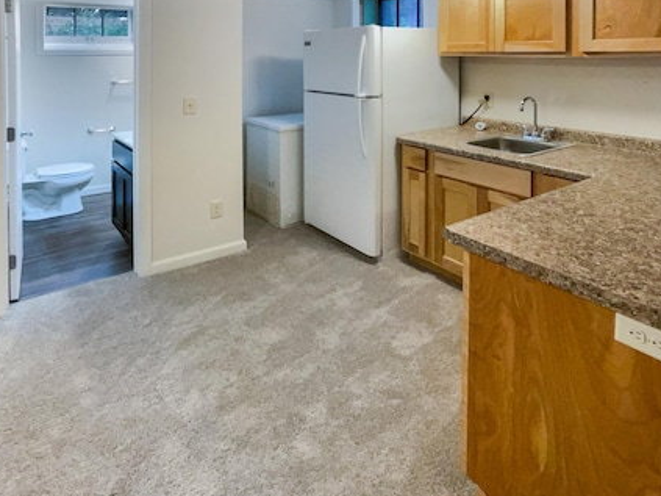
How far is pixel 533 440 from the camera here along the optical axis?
1524mm

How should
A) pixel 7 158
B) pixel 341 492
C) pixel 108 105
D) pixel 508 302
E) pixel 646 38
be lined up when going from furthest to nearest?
pixel 108 105 > pixel 7 158 > pixel 646 38 > pixel 341 492 > pixel 508 302

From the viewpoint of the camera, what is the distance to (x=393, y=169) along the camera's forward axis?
3.93 meters

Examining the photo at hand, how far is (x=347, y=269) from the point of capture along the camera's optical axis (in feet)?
13.0

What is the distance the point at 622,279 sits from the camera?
50.5 inches

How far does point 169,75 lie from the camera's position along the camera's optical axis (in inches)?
147

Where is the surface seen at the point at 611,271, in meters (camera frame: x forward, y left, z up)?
(1.33, -0.63, -0.05)

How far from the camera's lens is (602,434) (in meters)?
1.34

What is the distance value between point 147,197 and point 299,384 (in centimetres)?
184

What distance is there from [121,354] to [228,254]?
1.50m

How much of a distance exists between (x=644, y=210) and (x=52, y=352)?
8.58 ft

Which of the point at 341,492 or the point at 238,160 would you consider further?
the point at 238,160

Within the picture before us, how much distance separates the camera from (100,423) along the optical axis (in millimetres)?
2291

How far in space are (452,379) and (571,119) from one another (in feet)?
5.96

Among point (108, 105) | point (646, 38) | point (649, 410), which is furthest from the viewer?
point (108, 105)

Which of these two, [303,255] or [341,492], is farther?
[303,255]

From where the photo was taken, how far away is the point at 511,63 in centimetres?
377

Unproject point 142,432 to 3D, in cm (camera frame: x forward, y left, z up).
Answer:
(223, 71, -70)

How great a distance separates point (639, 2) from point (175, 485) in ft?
9.07

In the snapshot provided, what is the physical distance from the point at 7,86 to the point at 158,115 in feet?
2.85

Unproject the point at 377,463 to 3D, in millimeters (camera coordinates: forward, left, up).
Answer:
(2043, -163, -749)

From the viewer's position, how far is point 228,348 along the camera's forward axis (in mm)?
2909
